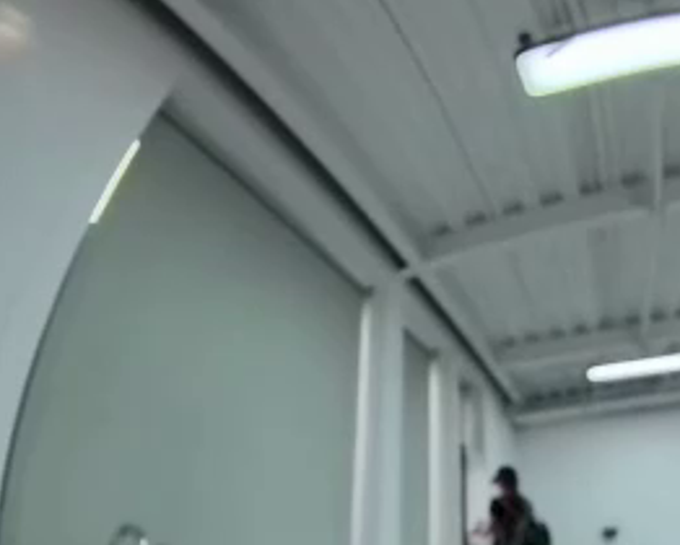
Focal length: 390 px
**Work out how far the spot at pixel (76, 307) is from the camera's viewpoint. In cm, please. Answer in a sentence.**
Measured from the camera, the spot at pixel (76, 307) is 111.1 centimetres away.

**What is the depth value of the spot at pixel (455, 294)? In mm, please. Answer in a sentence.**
The spot at pixel (455, 294) has a depth from the camera of 2852 millimetres.

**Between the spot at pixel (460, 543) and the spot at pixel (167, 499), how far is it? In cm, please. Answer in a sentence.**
Between the spot at pixel (167, 499) and the spot at pixel (460, 543), the distance is 224.9 centimetres.

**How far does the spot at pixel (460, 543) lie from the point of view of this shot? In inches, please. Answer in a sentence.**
The estimated depth of the spot at pixel (460, 543) from the camera is 89.2 inches.

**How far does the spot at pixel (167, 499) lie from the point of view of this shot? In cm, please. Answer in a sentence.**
The spot at pixel (167, 499) is at a depth of 107.2 centimetres.

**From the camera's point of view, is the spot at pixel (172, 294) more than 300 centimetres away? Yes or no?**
No.

